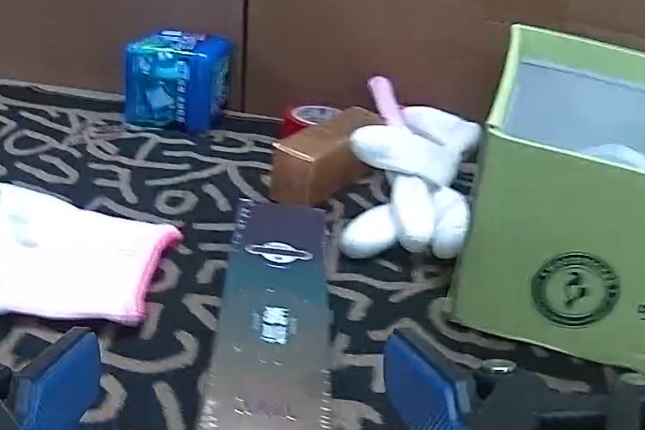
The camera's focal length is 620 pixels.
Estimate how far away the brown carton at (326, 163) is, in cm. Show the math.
Real size ≈ 3.8 cm
Edges: (308, 126), (340, 191)
Size in the image = sqrt((340 - 308)^2 + (191 - 126)^2) = 72 px
Distance = focal length * real size / size in the image = 620 * 3.8 / 72 = 32.7 cm
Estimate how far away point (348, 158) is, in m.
0.33
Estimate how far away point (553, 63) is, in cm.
31.5
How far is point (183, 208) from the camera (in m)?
0.32
